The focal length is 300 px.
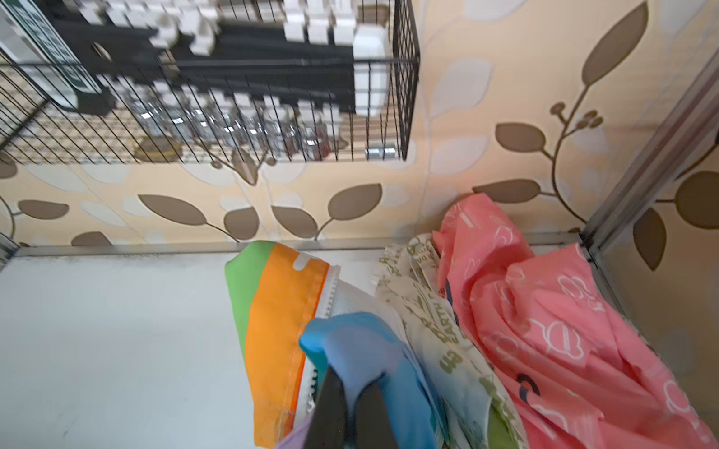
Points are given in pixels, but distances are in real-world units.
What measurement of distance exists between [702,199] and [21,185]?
99.5cm

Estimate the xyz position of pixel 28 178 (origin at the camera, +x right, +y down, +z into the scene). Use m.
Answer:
(-0.539, -0.070, 0.465)

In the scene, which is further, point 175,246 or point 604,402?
point 175,246

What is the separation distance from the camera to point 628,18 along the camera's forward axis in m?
0.316

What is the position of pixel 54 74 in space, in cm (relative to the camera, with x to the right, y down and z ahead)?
(-24.9, -11.5, 22.9)

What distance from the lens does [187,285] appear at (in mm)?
536

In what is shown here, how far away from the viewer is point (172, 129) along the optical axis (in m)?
0.252

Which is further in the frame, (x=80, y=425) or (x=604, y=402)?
(x=80, y=425)

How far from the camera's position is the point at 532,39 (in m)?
0.330

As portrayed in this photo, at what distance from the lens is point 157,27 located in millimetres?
182

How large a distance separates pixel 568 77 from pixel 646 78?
8.8 cm

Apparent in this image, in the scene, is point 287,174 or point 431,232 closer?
point 287,174

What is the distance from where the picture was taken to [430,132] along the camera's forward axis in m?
0.422

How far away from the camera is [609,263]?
0.551m

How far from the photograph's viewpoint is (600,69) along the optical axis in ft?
1.170

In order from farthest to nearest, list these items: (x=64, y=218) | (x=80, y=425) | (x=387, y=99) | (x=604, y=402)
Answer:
(x=64, y=218)
(x=80, y=425)
(x=604, y=402)
(x=387, y=99)

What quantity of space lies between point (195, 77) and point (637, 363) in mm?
551

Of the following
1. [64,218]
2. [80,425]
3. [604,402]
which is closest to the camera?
[604,402]

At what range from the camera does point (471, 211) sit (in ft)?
1.583

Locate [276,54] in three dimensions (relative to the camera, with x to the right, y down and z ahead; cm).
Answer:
(-5.1, -10.0, 18.1)

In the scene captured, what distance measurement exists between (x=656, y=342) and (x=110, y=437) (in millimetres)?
779

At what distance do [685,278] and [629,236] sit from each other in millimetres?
94

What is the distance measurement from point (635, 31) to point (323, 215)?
0.461 m
